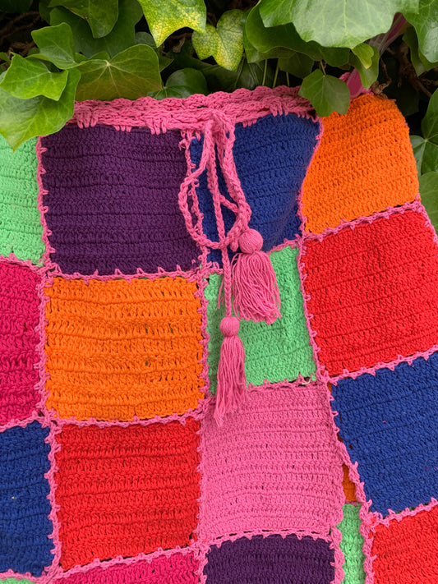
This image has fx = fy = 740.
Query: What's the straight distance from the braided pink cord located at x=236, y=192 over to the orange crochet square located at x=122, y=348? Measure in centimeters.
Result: approximately 14 cm
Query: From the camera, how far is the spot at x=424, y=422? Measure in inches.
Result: approximately 22 in
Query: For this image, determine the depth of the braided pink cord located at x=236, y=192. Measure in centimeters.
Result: approximately 54 cm
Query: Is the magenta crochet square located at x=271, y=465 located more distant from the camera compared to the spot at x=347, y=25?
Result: yes
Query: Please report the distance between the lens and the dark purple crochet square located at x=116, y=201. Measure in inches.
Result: approximately 21 in
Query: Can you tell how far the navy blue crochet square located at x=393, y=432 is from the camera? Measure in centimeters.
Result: approximately 56 cm
